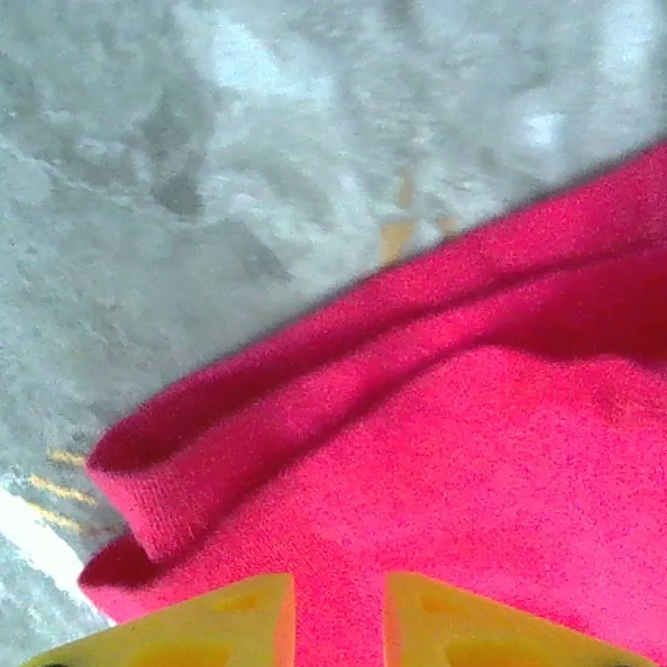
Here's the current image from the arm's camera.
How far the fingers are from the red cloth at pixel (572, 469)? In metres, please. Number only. 0.066
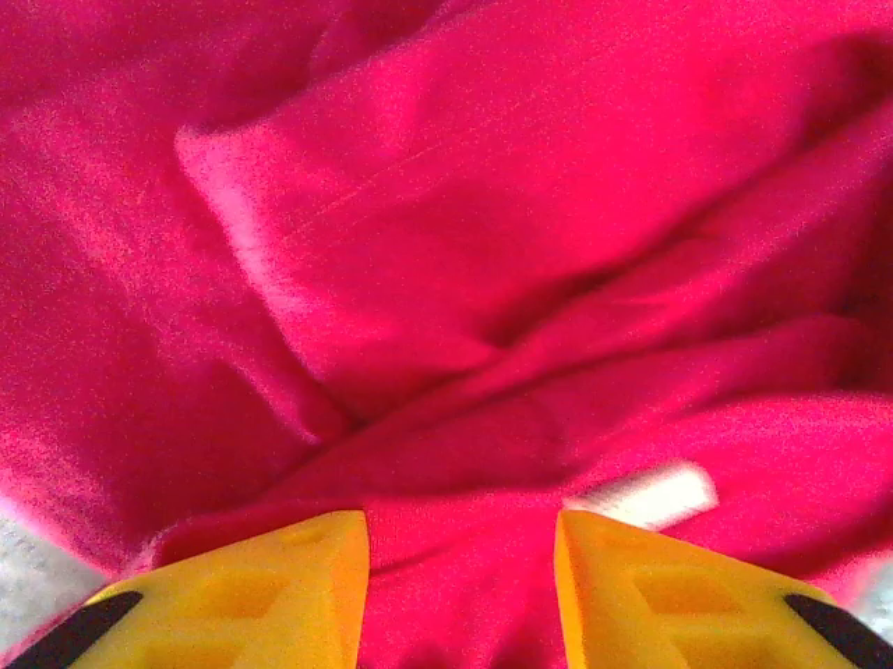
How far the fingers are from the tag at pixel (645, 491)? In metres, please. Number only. 0.043
